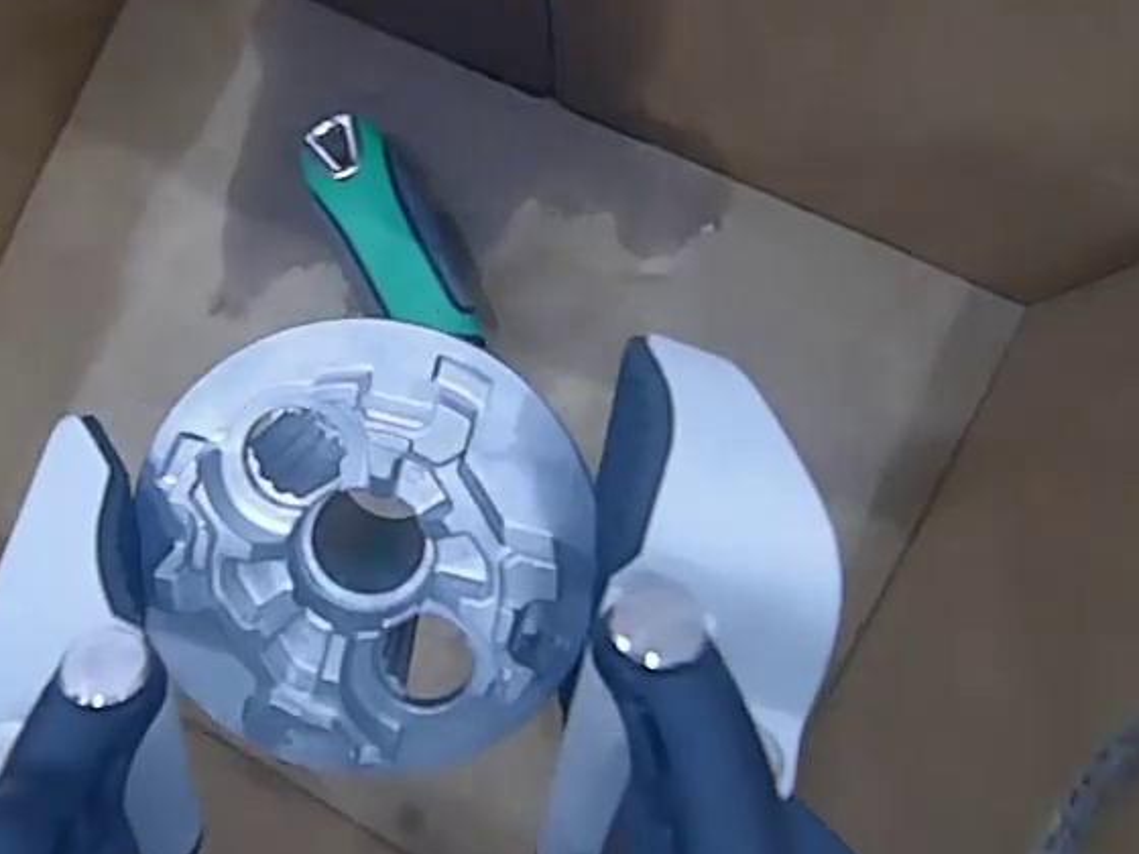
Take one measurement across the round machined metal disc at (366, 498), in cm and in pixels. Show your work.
Physical span ~ 5.2 cm
Opposite edges: (366, 320), (366, 769)
Span in pixels = 769 - 320 = 449 px
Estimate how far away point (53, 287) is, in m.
0.320
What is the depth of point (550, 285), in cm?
28.8
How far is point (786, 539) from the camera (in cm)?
9.0
